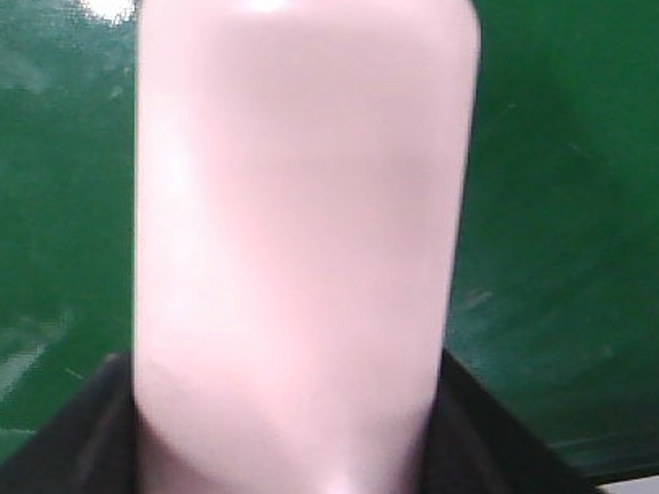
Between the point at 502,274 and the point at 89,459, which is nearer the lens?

The point at 89,459

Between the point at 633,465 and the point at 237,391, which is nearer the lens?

The point at 237,391

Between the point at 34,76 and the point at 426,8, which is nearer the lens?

The point at 426,8

